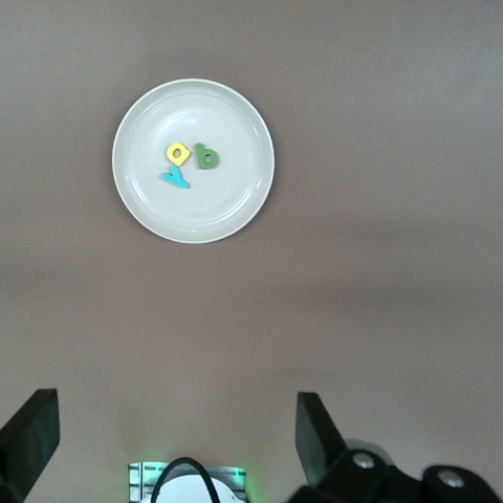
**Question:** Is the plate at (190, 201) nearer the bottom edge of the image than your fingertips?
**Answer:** No.

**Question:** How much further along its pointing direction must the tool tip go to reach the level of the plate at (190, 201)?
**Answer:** 0.379 m.

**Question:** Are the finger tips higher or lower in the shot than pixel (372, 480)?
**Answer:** Higher.

